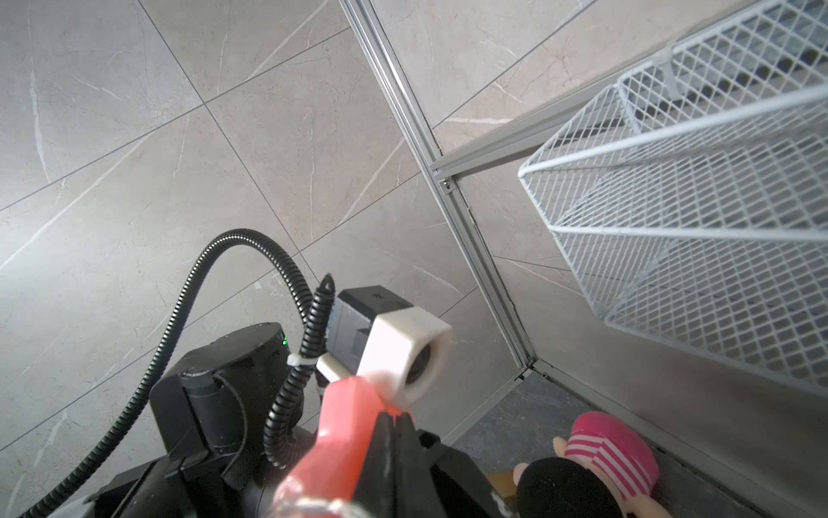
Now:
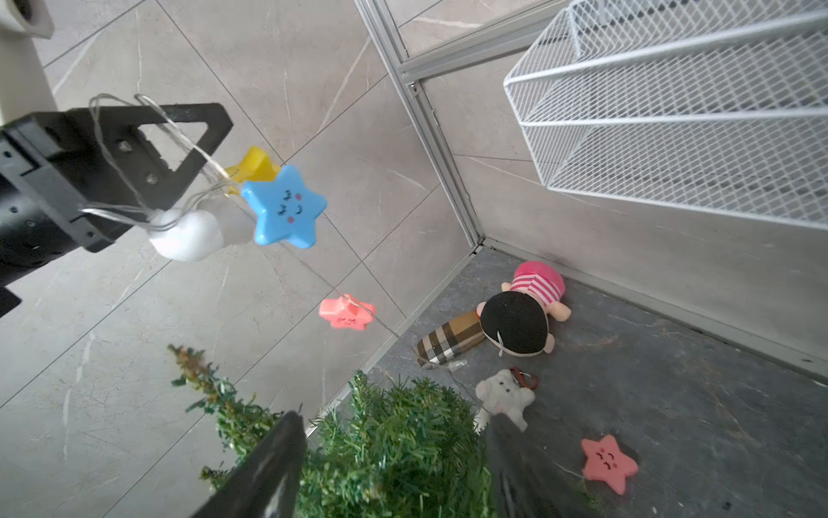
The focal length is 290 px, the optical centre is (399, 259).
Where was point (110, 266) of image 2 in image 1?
[103, 341]
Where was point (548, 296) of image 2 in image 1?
[628, 482]
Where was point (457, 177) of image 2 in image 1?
[498, 282]
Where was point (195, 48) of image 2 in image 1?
[232, 145]
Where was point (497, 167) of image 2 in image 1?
[544, 276]
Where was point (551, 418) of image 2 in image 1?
out of view
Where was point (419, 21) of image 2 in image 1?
[450, 121]
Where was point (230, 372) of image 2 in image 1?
hidden
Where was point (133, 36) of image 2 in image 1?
[180, 135]
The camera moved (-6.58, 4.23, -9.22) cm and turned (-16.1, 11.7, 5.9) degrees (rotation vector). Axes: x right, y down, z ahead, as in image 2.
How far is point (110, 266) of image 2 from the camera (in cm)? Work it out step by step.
Match in image 1: (103, 341)
Lens distortion: small
Corrected for the turn = (103, 341) rotated by (16.1, -11.7, -5.9) degrees = (-15, 307)
Parallax in x = -15 - 110 = -125 px
Pixels from centre = -15 - 399 = -414 px
Depth = (focal length * move right - pixels from centre * move ahead) / parallax = (290 * (-6.58) - (-414) * (-9.22)) / (-125) = (-1908.2 - 3817.08) / (-125) = -5725.28 / (-125) = 45.8 cm
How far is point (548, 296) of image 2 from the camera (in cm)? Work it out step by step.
Match in image 1: (628, 482)
Lens distortion: small, but non-square pixels can throw off triangulation
Depth by eye ≈ 50.3 cm
